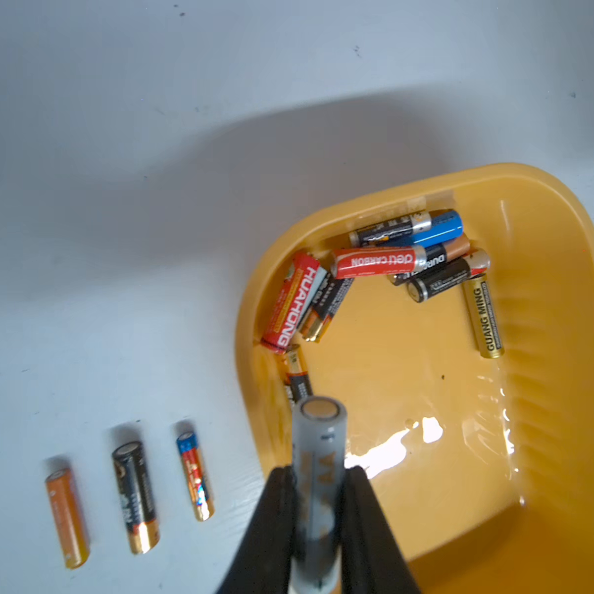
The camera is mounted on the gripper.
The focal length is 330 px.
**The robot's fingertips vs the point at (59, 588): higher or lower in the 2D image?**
higher

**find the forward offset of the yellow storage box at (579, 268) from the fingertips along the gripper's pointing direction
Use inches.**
3.0 inches

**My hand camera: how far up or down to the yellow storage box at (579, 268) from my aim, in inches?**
1.1 inches up

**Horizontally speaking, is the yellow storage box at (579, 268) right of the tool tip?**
yep

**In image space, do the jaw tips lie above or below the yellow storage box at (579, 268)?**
below

